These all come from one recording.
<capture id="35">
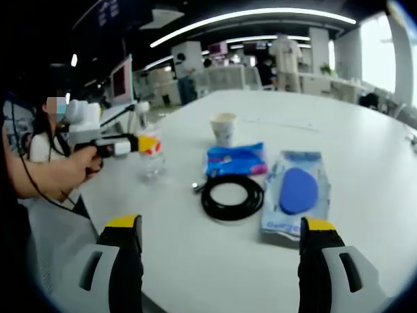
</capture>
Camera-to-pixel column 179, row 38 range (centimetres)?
431.6
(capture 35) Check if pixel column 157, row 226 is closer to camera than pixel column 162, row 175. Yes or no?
Yes.
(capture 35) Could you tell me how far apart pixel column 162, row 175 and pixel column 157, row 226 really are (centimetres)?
14.2
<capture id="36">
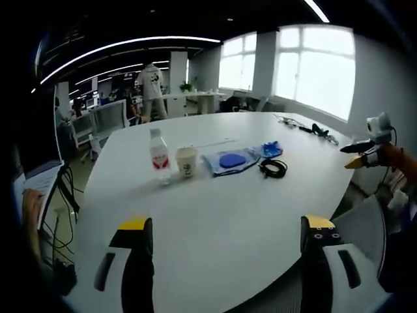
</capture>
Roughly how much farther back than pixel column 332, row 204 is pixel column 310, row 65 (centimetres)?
132.5
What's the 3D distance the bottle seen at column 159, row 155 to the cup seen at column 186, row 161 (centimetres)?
8.6
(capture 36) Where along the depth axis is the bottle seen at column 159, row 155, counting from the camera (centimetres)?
34.4
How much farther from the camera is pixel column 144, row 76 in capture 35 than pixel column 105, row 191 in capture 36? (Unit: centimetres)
453.8
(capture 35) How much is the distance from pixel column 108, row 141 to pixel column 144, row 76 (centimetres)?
616.7
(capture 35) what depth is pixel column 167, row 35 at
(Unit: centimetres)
358.2
